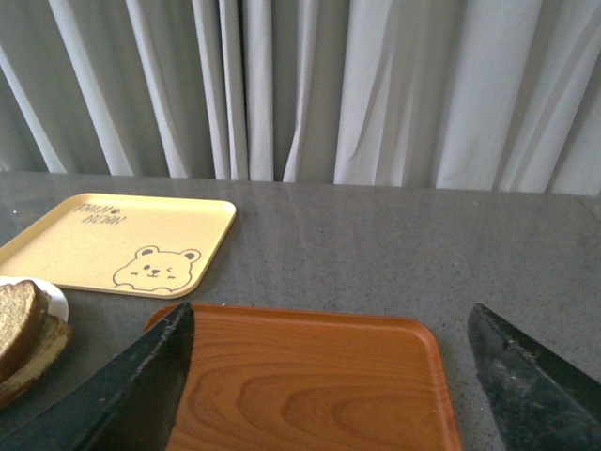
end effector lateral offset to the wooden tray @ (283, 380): Left by 0.025 m
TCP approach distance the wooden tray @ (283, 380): 0.157 m
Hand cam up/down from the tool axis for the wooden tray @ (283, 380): Down
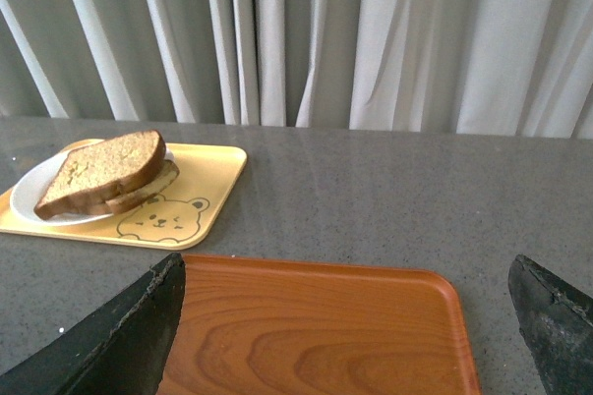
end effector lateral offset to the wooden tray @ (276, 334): Left by 0.042 m
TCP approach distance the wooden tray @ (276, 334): 0.156 m
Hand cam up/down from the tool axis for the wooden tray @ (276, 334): Down
